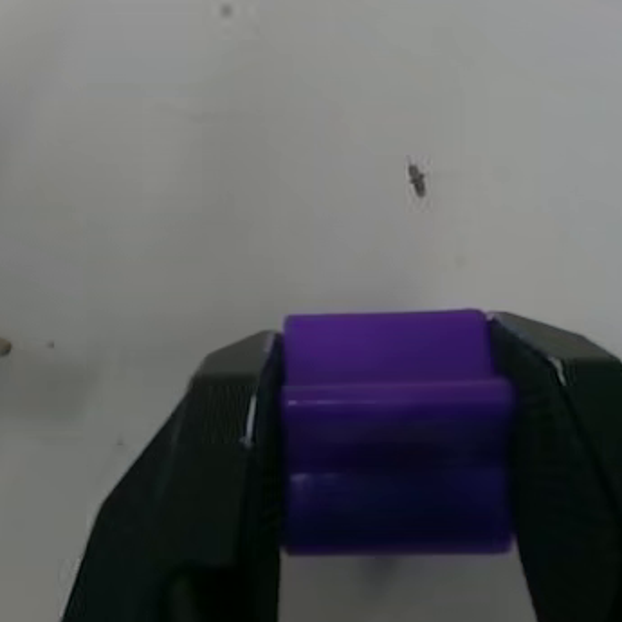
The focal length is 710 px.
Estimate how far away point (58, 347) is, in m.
0.113
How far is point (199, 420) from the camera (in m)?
0.070
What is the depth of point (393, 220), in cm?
12.3
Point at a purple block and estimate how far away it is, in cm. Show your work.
Position in the image: (386, 428)
Edge pixels: (398, 315), (400, 553)
Size in pixels = sqrt((400 - 398)^2 + (553 - 315)^2) = 238 px
Real size: about 2.9 cm
Distance = focal length * real size / size in pixels = 710 * 2.9 / 238 = 8.7 cm
